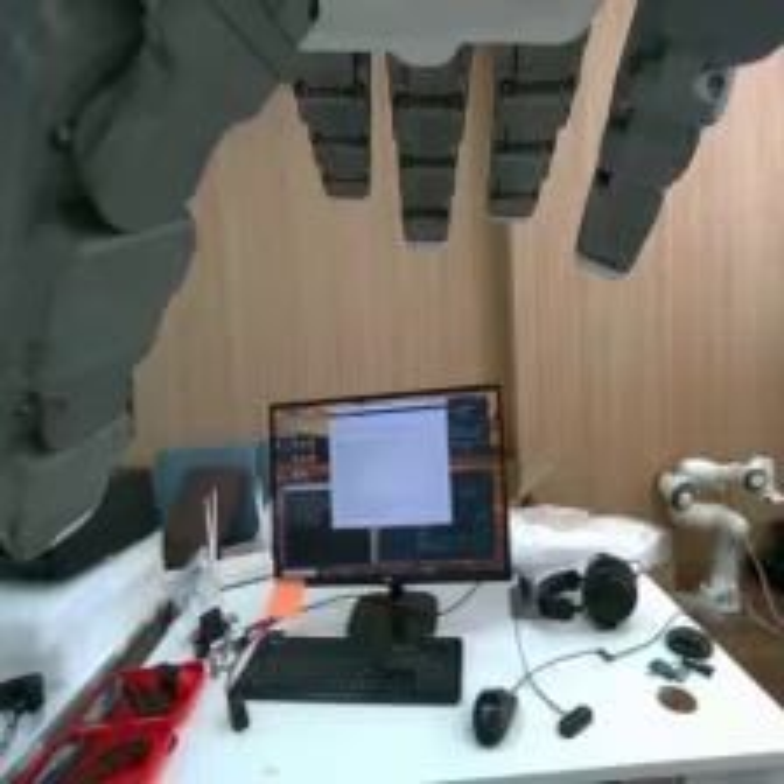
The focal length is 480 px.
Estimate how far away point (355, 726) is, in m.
0.821
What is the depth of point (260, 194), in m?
2.656
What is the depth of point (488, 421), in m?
1.050
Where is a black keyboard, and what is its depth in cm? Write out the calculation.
Location: (281, 666)
Endpoints: (246, 670), (460, 670)
Span in pixels = 460 - 246 = 214 px
Physical span ≈ 42.7 cm
Distance from the camera = focal length · physical span / span in pixels = 480 · 42.7 / 214 = 95.8 cm
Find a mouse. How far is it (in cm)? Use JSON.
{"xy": [495, 712], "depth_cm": 77.1}
